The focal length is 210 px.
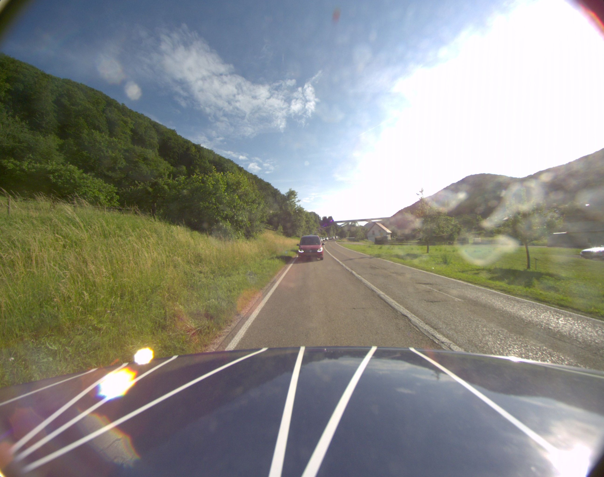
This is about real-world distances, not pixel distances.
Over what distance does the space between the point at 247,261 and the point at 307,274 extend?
394 centimetres

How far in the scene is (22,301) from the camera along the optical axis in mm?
3327

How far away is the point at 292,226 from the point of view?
55025 mm

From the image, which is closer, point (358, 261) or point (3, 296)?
point (3, 296)

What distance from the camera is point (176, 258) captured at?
833 cm

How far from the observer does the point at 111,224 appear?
28.4 feet

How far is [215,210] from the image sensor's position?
1549 cm

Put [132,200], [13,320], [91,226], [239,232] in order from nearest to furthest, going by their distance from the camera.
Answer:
[13,320], [91,226], [239,232], [132,200]

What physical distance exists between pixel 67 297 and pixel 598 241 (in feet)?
165

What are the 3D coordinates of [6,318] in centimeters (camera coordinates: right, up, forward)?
(-430, -113, 307)

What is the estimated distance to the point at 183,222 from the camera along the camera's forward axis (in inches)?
614

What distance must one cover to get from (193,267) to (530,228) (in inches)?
692

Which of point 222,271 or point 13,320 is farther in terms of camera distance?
point 222,271

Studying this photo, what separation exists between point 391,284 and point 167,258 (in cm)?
867

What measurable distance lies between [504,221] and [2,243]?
20.4 metres

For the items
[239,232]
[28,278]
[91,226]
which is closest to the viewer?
[28,278]

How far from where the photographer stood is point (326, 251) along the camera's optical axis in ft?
81.4

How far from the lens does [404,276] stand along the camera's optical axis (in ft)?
27.7

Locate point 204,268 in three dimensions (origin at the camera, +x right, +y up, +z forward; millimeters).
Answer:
(-3759, -1060, 8104)

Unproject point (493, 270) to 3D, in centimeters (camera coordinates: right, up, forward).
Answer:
(939, -148, 1046)

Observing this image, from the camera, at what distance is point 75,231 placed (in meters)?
7.04

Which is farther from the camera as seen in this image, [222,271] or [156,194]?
[156,194]

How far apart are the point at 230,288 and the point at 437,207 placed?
77.2 feet
